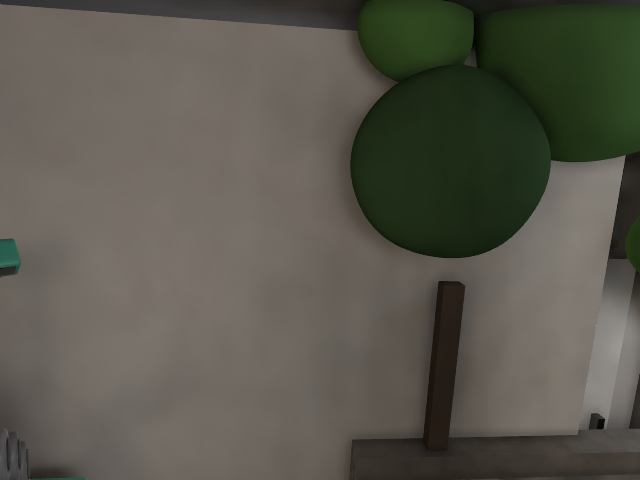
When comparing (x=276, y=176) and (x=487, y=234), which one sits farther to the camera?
(x=276, y=176)

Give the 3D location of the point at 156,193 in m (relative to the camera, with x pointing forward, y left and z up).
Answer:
(1.304, 0.493, 0.140)

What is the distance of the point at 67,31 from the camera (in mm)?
1200

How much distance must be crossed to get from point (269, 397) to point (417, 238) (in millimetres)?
743

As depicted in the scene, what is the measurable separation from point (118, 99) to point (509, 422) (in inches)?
66.52

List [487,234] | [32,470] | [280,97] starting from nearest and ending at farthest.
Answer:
[487,234] → [280,97] → [32,470]

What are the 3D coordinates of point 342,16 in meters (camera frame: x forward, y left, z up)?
(1.301, -0.068, 0.672)

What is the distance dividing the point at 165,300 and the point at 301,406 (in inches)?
22.88

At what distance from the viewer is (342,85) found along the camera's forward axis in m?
1.295

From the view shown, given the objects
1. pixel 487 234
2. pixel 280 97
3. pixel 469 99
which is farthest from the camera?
pixel 280 97

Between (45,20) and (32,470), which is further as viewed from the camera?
(32,470)

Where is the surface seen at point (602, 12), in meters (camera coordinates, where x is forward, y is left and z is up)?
(1.116, -0.729, 0.587)

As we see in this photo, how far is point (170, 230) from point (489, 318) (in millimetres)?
1095

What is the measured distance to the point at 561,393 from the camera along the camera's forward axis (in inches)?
61.76

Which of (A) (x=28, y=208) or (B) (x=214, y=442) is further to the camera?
(B) (x=214, y=442)

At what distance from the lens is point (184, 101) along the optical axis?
126.2 centimetres

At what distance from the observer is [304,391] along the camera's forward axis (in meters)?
1.473

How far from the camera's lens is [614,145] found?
4.232 feet

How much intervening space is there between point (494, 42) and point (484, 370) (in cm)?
106.4

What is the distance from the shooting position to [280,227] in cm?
135.9

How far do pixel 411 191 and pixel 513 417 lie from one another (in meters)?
0.992

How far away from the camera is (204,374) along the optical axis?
1428 mm

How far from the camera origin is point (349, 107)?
1.309m
